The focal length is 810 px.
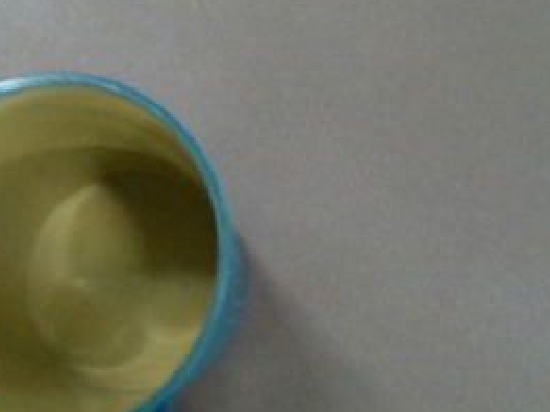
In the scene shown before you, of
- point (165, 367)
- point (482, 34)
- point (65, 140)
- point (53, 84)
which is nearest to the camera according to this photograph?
point (53, 84)

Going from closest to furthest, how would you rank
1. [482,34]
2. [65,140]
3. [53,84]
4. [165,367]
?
[53,84] < [65,140] < [165,367] < [482,34]

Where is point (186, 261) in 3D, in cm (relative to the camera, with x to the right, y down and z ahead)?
(-3.0, 1.8, 26.4)

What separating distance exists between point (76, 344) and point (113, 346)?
0.041 feet

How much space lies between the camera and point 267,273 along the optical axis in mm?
267

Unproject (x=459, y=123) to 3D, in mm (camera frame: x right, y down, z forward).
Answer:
(58, -26, 274)

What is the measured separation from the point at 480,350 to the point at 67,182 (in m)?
0.140

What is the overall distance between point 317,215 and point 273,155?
2.5cm

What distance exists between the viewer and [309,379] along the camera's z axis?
26.1cm

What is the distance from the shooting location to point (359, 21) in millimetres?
280

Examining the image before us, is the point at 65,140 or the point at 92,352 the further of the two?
the point at 92,352

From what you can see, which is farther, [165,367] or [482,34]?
[482,34]

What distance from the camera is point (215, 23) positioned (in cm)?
28.2

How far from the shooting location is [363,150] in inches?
10.75

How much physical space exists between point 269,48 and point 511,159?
8.6cm

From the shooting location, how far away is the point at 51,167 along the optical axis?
0.237m

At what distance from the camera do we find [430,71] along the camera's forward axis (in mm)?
277

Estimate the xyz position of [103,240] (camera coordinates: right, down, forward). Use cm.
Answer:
(-5.8, 1.2, 26.6)

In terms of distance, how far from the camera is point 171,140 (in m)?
0.203

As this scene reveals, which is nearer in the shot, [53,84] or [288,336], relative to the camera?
[53,84]

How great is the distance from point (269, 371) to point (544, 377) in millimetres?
83

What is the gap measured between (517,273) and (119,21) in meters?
0.157

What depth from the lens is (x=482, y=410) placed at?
25.9 cm
